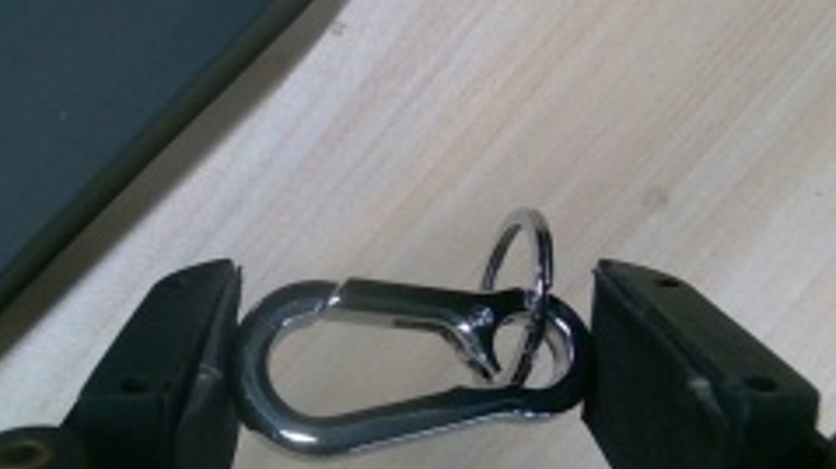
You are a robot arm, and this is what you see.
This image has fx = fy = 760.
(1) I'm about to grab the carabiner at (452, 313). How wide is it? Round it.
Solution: 2 cm.
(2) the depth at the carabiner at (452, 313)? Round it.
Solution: 10 cm.
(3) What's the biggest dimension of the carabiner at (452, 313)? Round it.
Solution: 5 cm.
